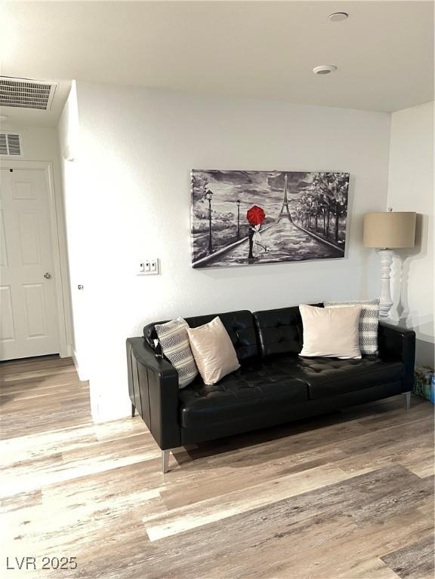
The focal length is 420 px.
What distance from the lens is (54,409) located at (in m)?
3.56

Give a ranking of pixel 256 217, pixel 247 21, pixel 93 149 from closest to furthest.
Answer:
pixel 247 21, pixel 93 149, pixel 256 217

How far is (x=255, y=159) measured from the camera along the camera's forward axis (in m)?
3.62

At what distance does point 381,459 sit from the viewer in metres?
2.80

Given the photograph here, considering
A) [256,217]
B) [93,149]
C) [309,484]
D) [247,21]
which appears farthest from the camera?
[256,217]

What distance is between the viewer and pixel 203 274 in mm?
3574

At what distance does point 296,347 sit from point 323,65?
83.6 inches

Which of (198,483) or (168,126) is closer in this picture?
(198,483)

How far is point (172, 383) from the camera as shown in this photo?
2598mm

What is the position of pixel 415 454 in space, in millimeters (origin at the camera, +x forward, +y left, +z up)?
(2859, -1336, -1112)

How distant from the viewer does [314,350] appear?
11.4 feet

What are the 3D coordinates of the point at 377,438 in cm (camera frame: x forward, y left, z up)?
(306, -115, -107)

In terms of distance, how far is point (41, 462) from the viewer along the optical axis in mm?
2820

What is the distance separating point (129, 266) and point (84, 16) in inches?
66.9

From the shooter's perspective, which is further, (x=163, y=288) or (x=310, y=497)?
(x=163, y=288)

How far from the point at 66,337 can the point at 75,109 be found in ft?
8.92

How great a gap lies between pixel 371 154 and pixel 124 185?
245 centimetres

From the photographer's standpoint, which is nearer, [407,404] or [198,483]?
[198,483]

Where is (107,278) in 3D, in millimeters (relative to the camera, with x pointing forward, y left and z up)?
(3234, 838, 84)

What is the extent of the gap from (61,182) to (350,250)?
10.0 ft

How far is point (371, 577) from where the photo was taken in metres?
1.90

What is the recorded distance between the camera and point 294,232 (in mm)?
3850

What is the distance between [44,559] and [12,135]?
3906 millimetres
